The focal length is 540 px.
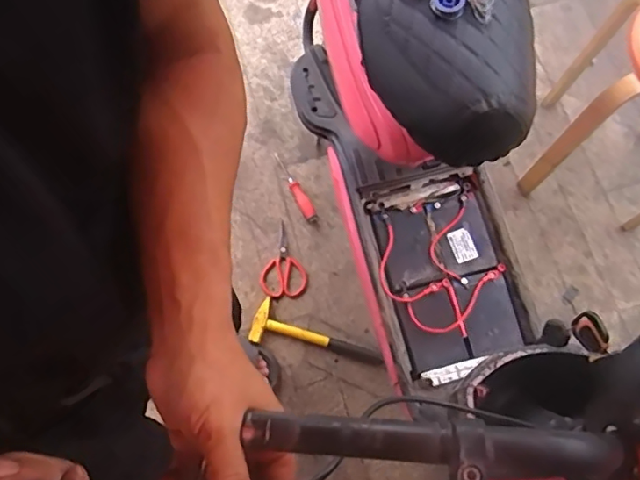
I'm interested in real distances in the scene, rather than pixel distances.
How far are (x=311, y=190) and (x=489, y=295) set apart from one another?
1.773 ft

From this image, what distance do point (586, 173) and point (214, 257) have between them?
1.408 meters

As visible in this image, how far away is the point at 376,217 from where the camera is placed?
103.6cm

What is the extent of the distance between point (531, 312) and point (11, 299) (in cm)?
93.1

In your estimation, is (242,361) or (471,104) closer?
(242,361)

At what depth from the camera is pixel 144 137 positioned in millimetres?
344

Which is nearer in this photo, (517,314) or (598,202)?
(517,314)

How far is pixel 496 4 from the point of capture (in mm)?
687

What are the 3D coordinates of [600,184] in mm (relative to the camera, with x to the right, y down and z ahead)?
(755, -148, 1490)

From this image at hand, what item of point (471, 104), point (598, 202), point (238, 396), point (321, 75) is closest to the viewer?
point (238, 396)

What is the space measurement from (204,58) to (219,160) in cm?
6.6

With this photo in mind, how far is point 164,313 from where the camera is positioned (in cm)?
33.1

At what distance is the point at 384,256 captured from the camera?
1.012 metres

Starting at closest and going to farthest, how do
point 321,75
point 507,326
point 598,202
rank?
point 507,326 → point 321,75 → point 598,202

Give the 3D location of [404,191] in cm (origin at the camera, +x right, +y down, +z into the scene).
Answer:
(16.4, -9.3, 106.9)

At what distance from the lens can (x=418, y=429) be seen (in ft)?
0.967

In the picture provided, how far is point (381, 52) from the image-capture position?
0.695 metres

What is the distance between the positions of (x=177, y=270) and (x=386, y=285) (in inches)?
27.43

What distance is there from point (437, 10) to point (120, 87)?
1.633 ft

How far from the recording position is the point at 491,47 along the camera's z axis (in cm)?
66.3

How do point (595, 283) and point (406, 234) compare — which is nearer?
point (406, 234)

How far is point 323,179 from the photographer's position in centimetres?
138.1

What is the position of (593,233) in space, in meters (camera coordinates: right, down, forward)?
(0.700, -0.014, 1.412)
